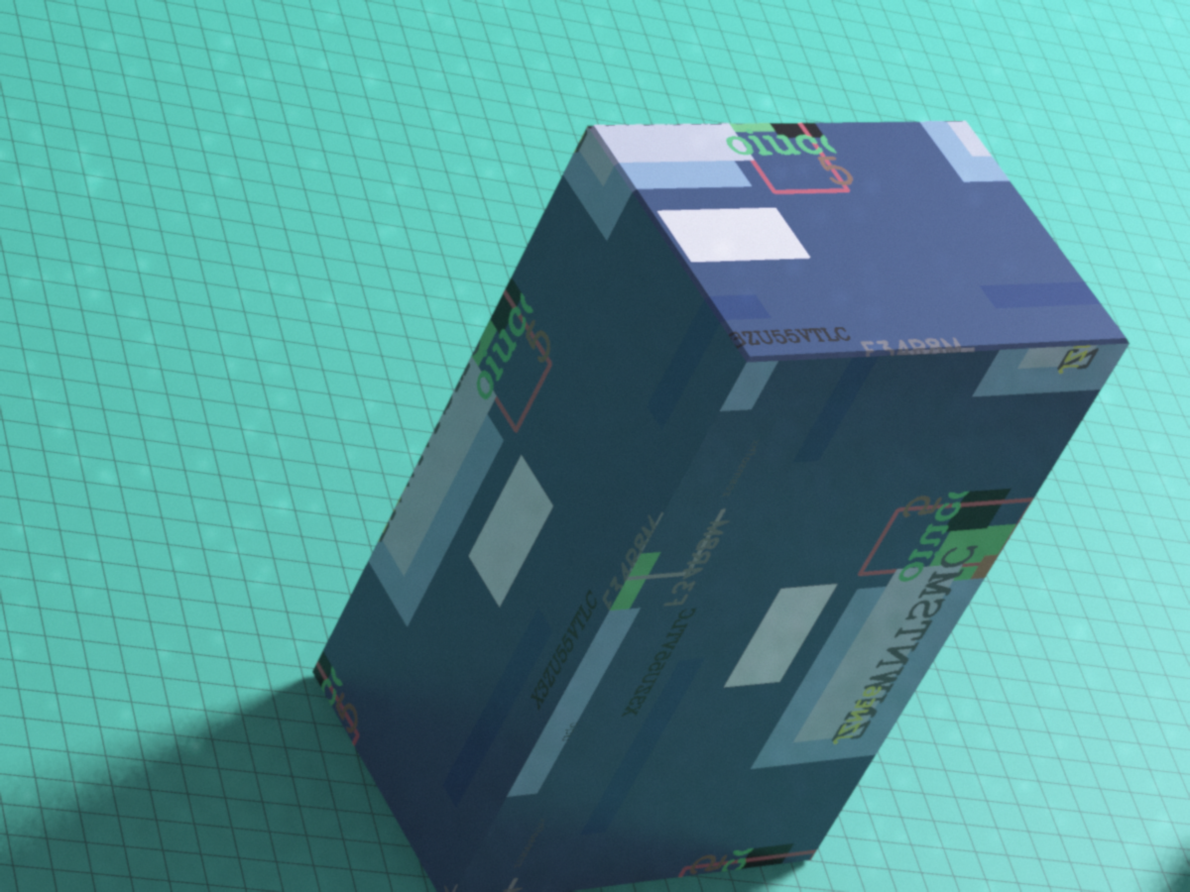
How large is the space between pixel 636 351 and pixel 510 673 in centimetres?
7.9

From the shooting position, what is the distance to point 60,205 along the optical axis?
3.536 ft

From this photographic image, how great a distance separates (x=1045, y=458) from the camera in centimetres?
93.6

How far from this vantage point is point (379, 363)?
3.547 feet

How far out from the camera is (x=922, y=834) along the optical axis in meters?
1.03

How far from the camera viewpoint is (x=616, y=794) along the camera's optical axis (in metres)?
0.95

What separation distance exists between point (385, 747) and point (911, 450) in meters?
0.14

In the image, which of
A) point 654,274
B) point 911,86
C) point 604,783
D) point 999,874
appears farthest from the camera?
point 911,86

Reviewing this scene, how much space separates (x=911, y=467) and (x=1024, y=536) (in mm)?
220

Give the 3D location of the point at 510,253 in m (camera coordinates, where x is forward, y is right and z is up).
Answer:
(1.133, -0.021, 0.047)

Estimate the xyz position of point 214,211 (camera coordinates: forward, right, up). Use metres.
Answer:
(1.099, -0.089, 0.055)

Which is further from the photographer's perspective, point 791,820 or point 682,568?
point 791,820

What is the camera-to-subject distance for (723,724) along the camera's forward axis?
953 millimetres

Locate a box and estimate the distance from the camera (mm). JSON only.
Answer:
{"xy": [709, 499], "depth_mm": 891}

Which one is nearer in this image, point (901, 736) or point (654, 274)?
point (654, 274)

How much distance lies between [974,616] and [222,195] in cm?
20.3

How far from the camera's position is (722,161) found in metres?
0.91

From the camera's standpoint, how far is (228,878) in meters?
0.94
